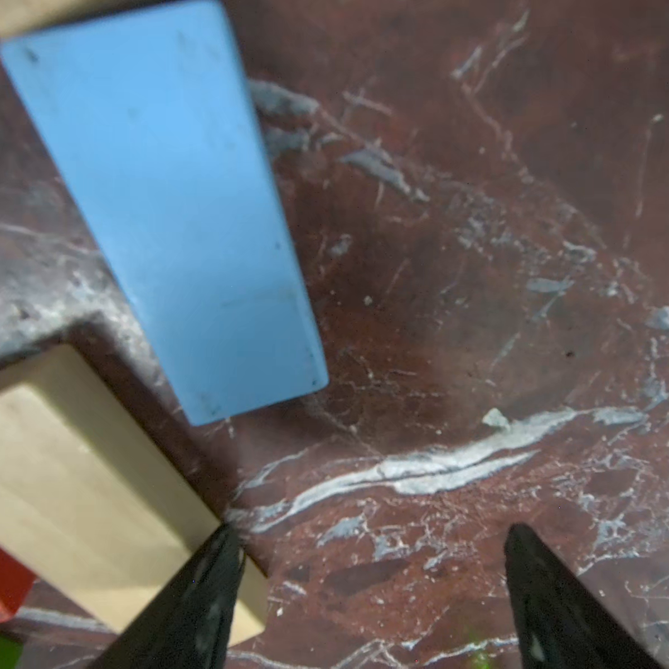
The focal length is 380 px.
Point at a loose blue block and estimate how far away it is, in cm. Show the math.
Location: (168, 202)
Endpoints: (94, 235), (273, 183)
Size in the image = √((273 − 94)² + (235 − 183)²) = 186 px
Actual size ≈ 2.8 cm
Distance = focal length × actual size / size in the image = 380 × 2.8 / 186 = 5.7 cm
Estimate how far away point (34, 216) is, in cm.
6.8
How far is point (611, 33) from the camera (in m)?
0.075
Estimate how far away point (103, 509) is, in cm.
8.0
